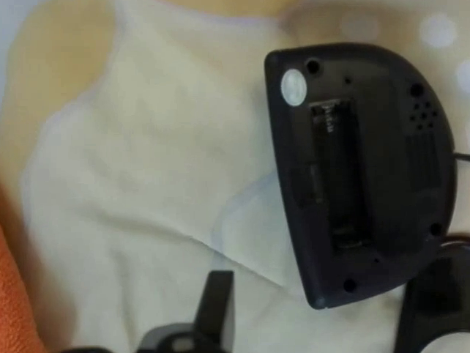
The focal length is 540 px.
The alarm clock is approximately 7 centimeters in width.
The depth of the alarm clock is 20 centimeters.
